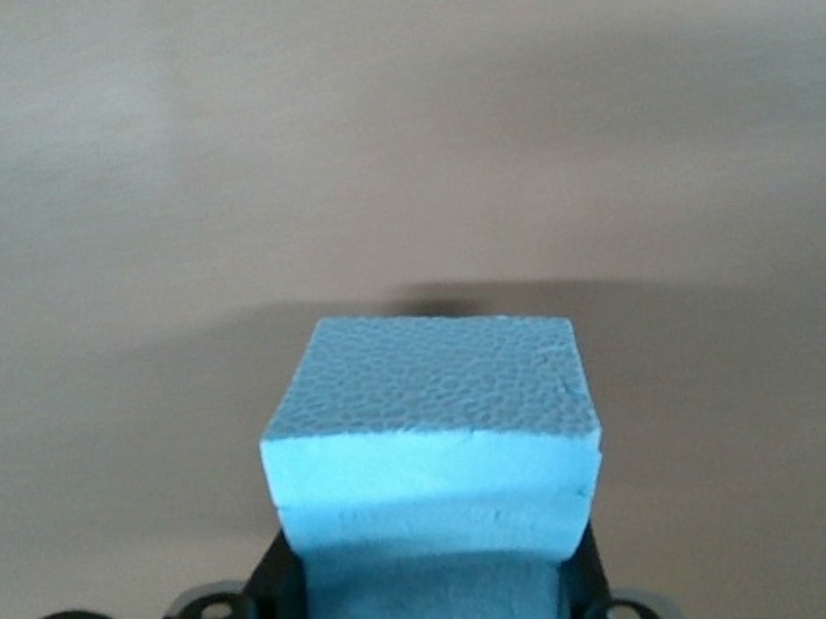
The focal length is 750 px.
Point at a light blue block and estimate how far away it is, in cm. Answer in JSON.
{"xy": [430, 447], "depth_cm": 11.6}
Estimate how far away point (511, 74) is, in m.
0.199
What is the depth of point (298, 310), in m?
0.212
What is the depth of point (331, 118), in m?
0.200
